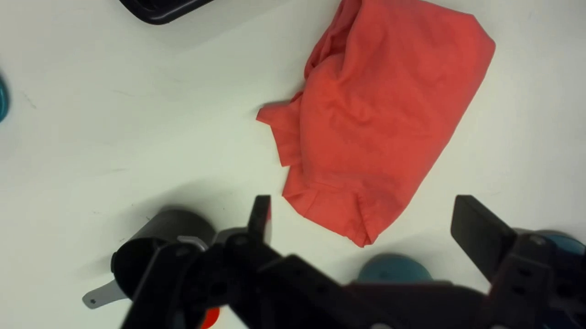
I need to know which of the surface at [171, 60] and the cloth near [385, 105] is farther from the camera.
surface at [171, 60]
